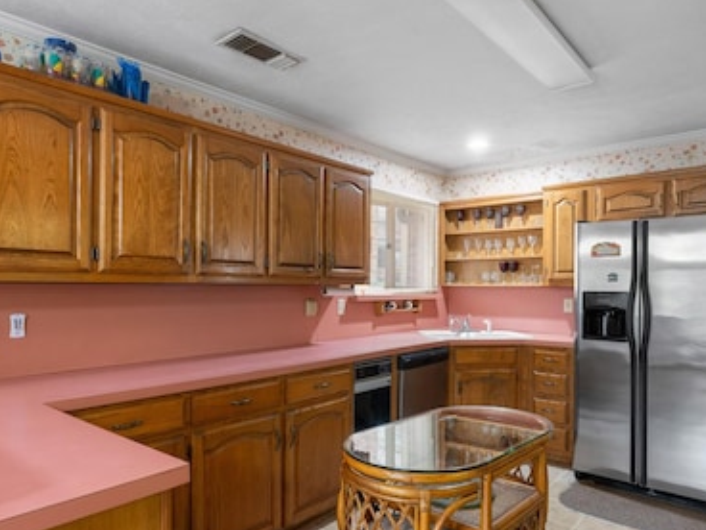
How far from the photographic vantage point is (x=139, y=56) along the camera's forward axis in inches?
109

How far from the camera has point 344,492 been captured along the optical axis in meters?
1.56

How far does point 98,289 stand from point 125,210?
0.47 meters

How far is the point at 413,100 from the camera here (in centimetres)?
334

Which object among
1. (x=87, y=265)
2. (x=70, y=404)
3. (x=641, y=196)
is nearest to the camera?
(x=70, y=404)

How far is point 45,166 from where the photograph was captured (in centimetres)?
216

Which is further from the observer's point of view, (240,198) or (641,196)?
(641,196)

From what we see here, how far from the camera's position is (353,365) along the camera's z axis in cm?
305

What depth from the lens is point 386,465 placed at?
146 centimetres

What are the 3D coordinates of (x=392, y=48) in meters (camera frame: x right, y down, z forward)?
(0.20, -1.07, 2.67)

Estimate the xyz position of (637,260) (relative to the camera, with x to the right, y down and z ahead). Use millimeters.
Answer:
(1864, -21, 3293)

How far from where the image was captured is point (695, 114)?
3.49 metres

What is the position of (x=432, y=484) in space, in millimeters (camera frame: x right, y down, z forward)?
(229, 630, 1398)

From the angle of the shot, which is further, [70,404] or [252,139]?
[252,139]

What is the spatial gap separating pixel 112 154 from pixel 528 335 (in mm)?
3531

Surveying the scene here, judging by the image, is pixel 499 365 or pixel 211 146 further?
pixel 499 365

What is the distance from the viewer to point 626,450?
128 inches

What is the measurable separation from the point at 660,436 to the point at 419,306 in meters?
2.22

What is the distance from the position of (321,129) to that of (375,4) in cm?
166

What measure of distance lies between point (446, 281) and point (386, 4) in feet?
10.2

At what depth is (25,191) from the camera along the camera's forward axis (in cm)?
209

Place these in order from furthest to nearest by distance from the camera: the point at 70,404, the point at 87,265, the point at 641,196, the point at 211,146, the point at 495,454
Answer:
the point at 641,196 > the point at 211,146 > the point at 87,265 > the point at 70,404 > the point at 495,454

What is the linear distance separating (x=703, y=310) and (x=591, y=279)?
2.26 ft
